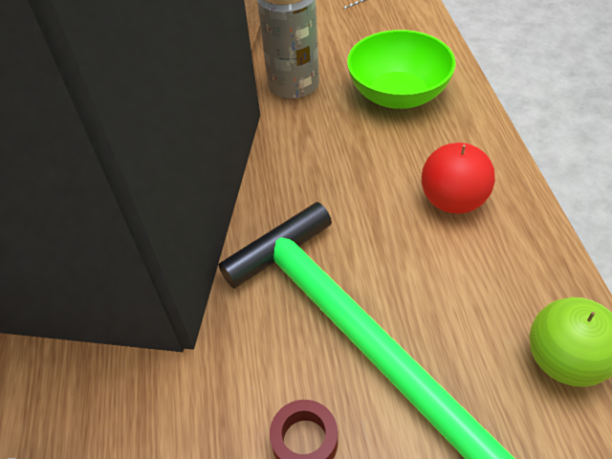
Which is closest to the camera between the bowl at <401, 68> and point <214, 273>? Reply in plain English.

Checking the bowl at <401, 68> against point <214, 273>, the one with less depth is point <214, 273>.

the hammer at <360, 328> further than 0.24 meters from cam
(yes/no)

Yes

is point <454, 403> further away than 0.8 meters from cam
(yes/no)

No

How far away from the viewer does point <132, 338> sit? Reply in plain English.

The picture puts point <132, 338> at a depth of 0.501 meters.

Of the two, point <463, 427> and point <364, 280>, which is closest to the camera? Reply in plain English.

Looking at point <463, 427> and point <364, 280>, what sits nearer the lens is point <463, 427>.

